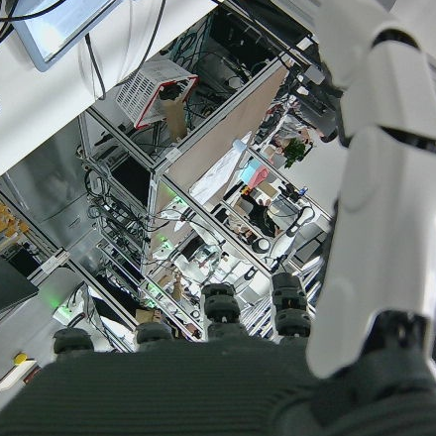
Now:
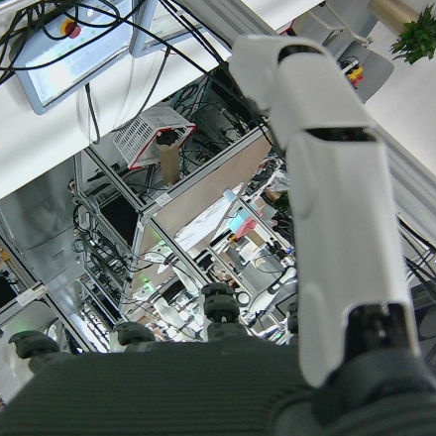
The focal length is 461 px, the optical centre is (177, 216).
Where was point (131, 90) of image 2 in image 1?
[131, 39]
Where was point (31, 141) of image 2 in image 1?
[37, 101]
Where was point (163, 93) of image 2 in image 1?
[164, 41]
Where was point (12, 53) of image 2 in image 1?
[8, 5]
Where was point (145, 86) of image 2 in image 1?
[145, 34]
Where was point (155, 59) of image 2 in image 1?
[153, 3]
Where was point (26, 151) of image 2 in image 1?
[33, 112]
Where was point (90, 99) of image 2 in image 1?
[92, 52]
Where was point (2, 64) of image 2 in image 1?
[0, 16]
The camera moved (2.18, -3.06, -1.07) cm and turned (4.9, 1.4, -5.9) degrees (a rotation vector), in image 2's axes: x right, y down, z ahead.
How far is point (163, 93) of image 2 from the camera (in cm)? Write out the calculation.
Same point in image 1: (164, 41)
Lens distortion: small
Without the rotation = (164, 41) rotated by (-4.9, -1.4, 5.9) degrees = (169, 84)
Disparity in y = 84 - 93 = -9 px, too small to triangulate
Depth ≈ 140.8 cm
